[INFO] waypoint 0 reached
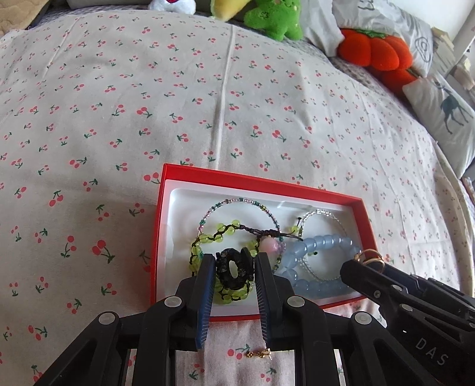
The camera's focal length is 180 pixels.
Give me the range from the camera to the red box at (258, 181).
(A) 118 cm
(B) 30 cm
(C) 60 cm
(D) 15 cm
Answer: (D)
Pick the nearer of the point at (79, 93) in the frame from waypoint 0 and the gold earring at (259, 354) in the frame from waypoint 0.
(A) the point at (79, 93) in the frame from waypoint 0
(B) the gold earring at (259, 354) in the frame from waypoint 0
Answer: (B)
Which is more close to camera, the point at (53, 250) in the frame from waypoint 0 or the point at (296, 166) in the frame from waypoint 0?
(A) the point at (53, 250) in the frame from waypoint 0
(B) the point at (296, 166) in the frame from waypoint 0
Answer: (A)
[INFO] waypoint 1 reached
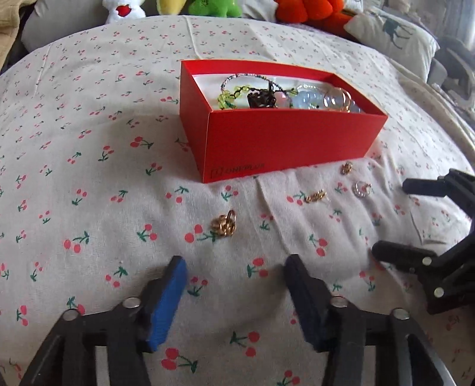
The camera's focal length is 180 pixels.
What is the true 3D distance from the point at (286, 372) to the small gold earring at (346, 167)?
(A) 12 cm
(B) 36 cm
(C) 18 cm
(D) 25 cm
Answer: (C)
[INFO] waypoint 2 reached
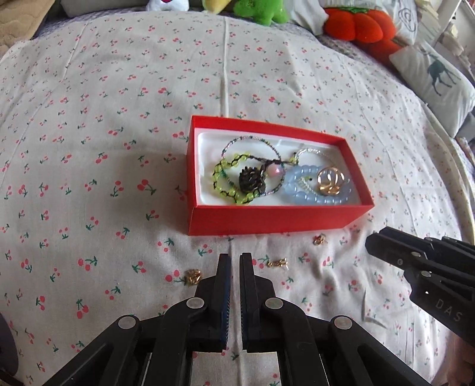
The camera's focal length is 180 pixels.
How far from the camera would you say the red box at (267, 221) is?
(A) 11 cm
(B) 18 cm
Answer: (B)
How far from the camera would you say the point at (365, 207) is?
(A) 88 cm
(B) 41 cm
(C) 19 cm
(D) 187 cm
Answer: (C)
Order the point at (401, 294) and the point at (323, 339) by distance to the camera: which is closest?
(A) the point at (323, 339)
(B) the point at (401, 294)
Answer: (A)
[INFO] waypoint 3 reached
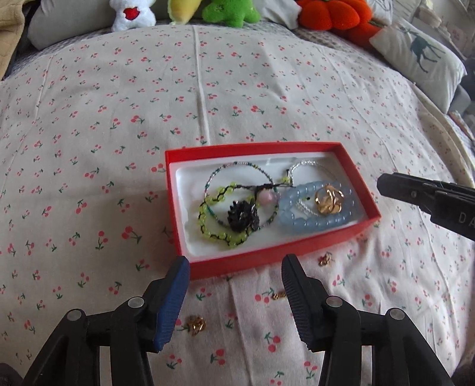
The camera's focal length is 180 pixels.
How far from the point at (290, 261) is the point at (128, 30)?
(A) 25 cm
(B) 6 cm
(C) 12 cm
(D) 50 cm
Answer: (D)
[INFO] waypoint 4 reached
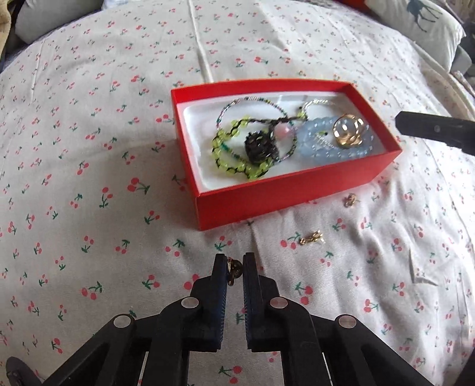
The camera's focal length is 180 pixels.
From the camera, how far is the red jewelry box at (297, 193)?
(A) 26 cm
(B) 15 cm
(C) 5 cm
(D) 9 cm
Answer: (B)
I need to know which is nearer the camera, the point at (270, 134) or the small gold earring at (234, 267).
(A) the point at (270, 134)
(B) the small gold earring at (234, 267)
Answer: (B)
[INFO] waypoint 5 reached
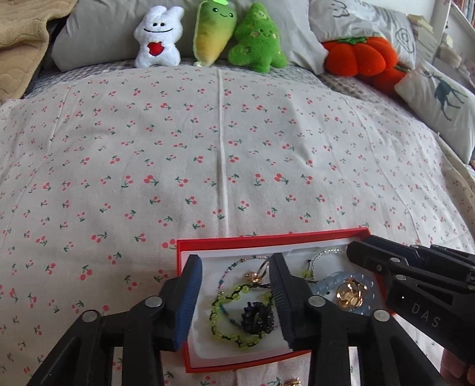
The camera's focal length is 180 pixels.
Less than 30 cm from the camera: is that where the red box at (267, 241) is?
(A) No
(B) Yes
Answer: (B)
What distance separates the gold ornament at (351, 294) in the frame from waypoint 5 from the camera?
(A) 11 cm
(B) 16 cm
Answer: (B)
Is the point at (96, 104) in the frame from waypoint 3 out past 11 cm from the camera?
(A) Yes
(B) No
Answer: (A)
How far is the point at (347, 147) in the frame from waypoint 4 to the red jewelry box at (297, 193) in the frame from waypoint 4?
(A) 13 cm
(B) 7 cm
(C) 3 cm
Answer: (B)
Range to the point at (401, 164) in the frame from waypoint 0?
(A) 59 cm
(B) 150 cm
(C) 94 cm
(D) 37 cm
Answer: (D)
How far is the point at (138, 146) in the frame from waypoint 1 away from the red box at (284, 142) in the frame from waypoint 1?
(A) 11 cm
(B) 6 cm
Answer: (A)
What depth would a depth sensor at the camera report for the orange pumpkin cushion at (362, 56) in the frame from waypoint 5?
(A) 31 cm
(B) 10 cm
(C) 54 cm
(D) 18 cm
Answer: (C)
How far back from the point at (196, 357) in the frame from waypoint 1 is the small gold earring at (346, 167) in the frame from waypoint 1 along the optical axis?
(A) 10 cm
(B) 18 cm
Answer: (A)
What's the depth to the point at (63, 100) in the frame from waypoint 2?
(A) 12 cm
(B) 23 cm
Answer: (B)
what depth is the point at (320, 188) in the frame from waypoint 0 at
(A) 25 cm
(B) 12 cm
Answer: (A)
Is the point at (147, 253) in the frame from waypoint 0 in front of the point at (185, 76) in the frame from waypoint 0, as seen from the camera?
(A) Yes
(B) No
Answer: (A)
